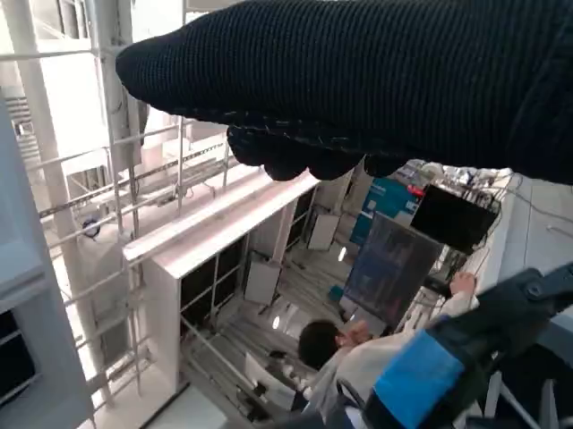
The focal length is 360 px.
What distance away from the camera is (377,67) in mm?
59

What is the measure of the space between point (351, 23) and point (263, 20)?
0.02 metres

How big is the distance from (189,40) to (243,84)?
1.6 cm

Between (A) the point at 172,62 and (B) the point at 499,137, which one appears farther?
(A) the point at 172,62

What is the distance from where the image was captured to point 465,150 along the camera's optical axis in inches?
2.30

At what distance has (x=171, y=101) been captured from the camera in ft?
0.26

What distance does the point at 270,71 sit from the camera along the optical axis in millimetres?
67

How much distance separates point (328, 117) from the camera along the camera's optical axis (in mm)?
66

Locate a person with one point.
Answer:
[358, 357]

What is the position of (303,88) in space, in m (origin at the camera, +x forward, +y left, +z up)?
(0.065, -0.003, 0.023)

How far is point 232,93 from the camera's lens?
2.85 inches

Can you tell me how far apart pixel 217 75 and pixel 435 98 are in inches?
1.63

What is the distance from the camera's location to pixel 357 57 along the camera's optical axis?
0.06 m

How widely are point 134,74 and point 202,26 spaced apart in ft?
0.07

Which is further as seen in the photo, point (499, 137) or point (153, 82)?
point (153, 82)

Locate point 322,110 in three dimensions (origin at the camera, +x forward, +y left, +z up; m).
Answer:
(0.066, -0.007, 0.019)

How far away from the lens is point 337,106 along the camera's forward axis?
0.06m
